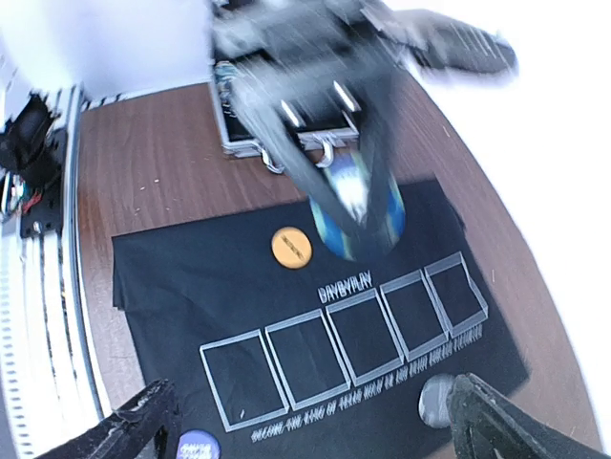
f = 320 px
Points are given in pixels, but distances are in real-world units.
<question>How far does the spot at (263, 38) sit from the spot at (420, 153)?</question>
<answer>Estimated: 19.9 inches.</answer>
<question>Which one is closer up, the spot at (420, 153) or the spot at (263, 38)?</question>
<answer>The spot at (263, 38) is closer to the camera.</answer>
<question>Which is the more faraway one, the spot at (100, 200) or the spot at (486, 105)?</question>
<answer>Farther: the spot at (486, 105)</answer>
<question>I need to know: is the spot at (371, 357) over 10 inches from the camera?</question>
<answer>yes</answer>
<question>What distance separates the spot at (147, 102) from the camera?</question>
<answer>Estimated at 18.7 inches.</answer>
